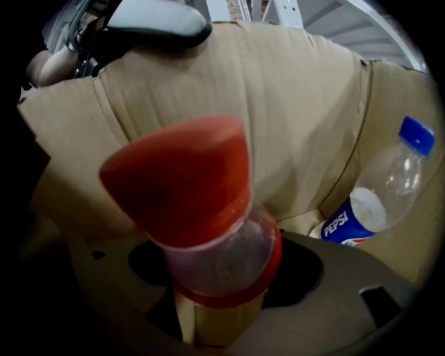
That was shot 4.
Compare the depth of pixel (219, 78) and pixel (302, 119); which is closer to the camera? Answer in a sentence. That's pixel (219, 78).
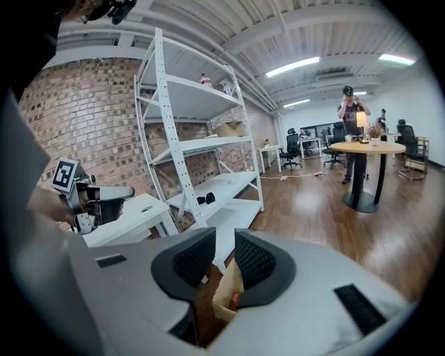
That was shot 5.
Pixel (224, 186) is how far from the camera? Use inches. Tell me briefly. Roughly 39.0 inches from the viewpoint.
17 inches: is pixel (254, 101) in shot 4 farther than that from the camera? No
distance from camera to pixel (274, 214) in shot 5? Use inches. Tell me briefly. About 50.6 inches from the camera.
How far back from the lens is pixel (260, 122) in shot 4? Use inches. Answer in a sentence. It's roughly 8.4 inches from the lens.
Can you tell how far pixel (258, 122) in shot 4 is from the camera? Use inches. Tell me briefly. 8.5 inches from the camera.
